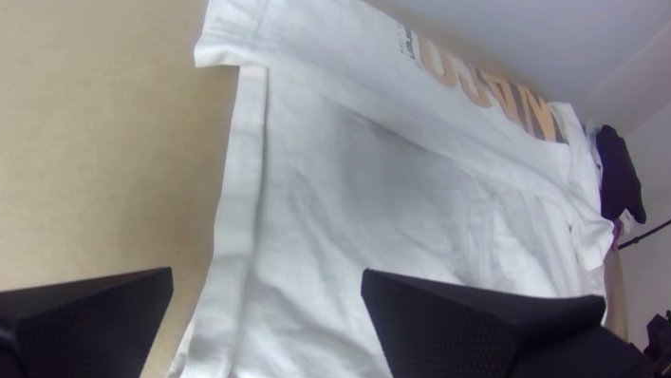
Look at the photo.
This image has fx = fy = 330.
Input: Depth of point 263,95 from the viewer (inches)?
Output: ~7.3in
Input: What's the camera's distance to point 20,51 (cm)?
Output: ~12.1cm
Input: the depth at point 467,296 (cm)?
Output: ~6.8cm
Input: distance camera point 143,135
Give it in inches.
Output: ~5.8in
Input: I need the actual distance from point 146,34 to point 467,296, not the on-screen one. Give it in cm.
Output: ~22.6cm
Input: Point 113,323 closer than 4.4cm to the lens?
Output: No
